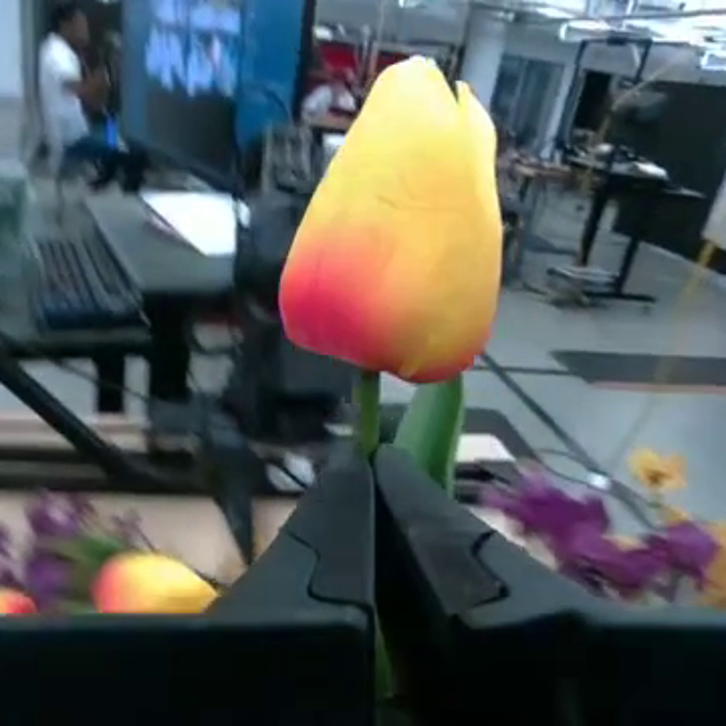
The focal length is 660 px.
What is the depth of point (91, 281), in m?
1.109
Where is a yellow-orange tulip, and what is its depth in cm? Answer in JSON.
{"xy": [388, 293], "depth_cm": 9.3}
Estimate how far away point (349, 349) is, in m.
0.097
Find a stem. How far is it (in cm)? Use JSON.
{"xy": [370, 380], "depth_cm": 10.7}
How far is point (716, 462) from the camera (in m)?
3.122
